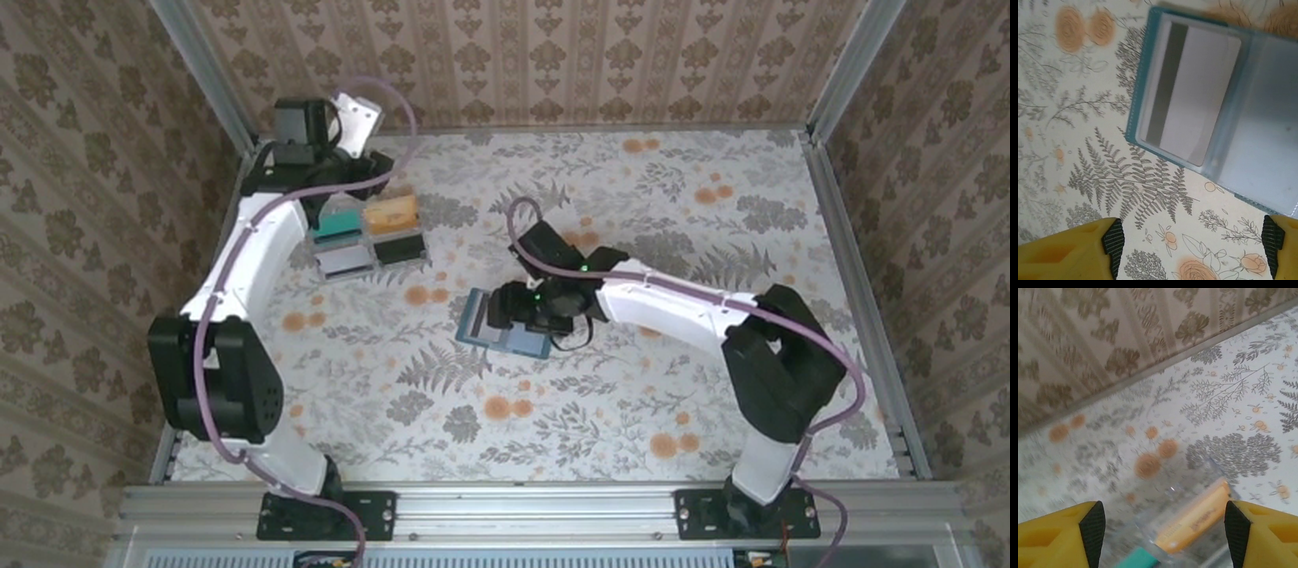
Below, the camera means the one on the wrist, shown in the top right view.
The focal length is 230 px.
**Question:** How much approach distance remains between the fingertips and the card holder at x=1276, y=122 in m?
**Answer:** Around 0.054 m

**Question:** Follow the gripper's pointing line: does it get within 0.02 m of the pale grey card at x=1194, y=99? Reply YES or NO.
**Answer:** NO

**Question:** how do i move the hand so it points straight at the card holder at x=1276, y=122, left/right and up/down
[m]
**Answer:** Right 0.049 m and up 0.025 m

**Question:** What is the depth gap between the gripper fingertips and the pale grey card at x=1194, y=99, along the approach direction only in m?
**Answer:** Around 0.080 m

